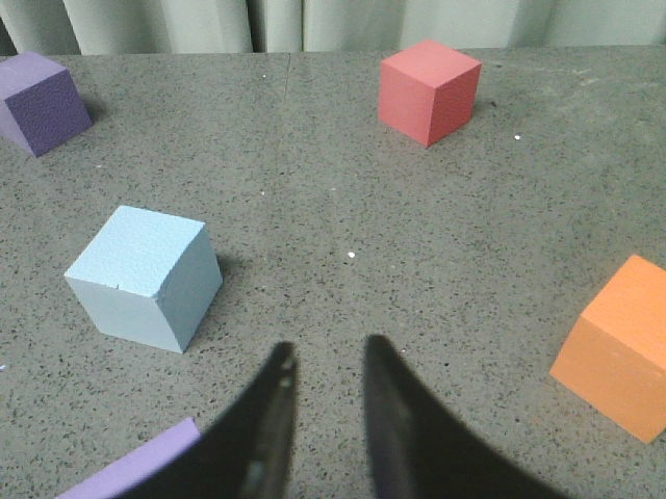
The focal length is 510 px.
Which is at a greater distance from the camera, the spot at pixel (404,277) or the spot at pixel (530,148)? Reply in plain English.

The spot at pixel (530,148) is deeper.

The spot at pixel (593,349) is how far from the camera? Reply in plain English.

About 10.5 inches.

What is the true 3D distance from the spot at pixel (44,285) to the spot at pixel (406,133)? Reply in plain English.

Roughly 12.4 inches in a straight line.

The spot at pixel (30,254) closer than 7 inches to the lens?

no

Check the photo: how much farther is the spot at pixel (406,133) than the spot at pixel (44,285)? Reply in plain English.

The spot at pixel (406,133) is farther by 4.1 inches.

